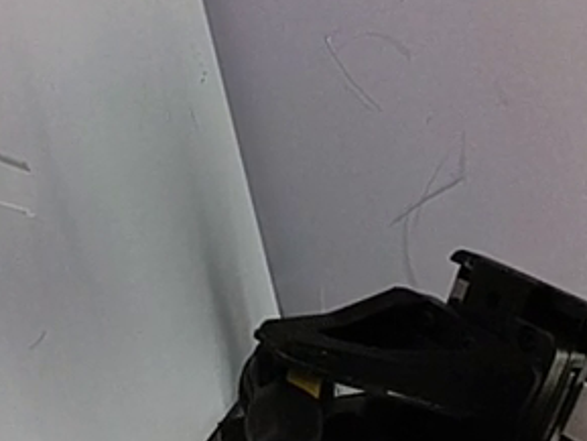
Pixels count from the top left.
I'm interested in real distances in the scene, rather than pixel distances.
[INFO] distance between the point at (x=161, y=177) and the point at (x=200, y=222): 6.8 centimeters
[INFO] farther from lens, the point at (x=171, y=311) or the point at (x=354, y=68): the point at (x=354, y=68)
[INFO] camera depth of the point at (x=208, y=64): 67.6 centimeters
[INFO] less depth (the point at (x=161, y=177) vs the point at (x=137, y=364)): the point at (x=137, y=364)
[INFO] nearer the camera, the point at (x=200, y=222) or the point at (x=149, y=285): the point at (x=149, y=285)
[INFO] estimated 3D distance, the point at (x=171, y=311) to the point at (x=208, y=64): 27.4 centimeters
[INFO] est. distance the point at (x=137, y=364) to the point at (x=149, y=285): 6.2 centimeters
